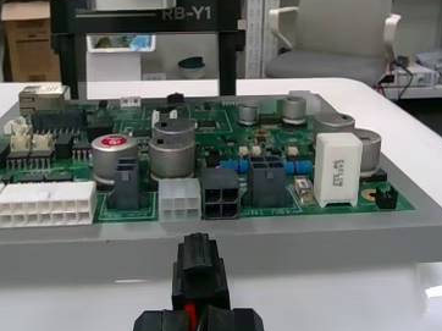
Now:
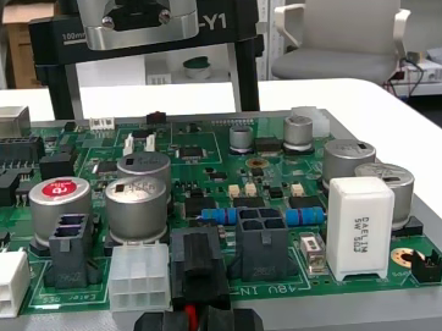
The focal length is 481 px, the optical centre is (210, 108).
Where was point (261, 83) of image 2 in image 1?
[254, 80]
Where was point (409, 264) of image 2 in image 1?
[374, 198]
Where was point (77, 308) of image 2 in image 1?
[134, 220]
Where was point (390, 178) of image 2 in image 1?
[363, 138]
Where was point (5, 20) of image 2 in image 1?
[4, 17]
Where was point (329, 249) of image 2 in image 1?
[315, 187]
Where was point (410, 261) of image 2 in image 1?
[375, 196]
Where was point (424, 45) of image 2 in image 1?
[414, 50]
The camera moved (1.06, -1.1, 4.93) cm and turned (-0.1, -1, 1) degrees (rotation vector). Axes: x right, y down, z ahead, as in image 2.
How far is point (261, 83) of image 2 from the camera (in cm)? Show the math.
Match in image 1: (254, 80)
Lens distortion: small
With the camera's turn undone = (254, 80) rotated by (0.1, 1, -1) degrees = (262, 78)
Disparity in y = 78 - 83 = -5 px, too small to triangulate
Depth ≈ 86.9 cm
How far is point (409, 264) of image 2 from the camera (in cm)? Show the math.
Match in image 1: (374, 198)
Lens distortion: small
With the camera's turn undone = (374, 198) rotated by (0.1, 1, -1) degrees = (385, 195)
Disparity in y = 195 - 264 = -69 px
Pixels from centre = 195 - 108 = 87 px
Depth = (focal length · move down - pixels from centre · move ahead) / disparity = (481 · (-1.1) - 87 · 4.93) / (-69) = (-529.1 - 428.91) / (-69) = -958.01 / (-69) = 13.9 cm
